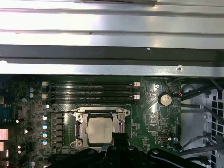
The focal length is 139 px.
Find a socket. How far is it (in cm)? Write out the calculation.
Position in the image: (100, 129)
Edges: (75, 127), (124, 129)
Size in pixels = √((124 - 75)² + (129 - 127)²) = 49 px
Real size ≈ 8.4 cm
Depth = focal length · real size / size in pixels = 139 · 8.4 / 49 = 23.8 cm
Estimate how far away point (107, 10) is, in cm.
26.9
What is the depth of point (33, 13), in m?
0.261
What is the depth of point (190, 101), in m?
0.267
